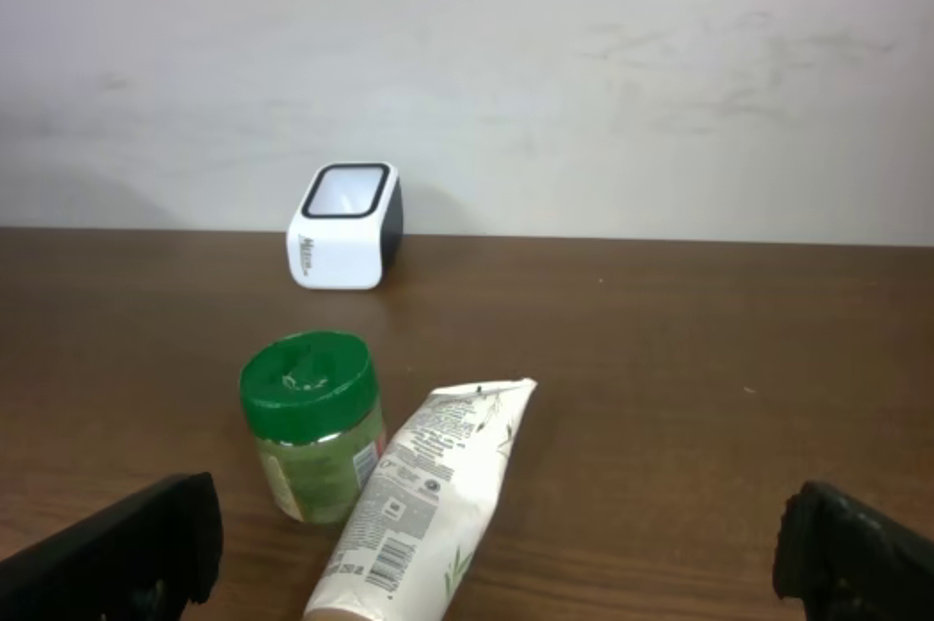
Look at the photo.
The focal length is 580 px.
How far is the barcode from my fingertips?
Roughly 162 mm.
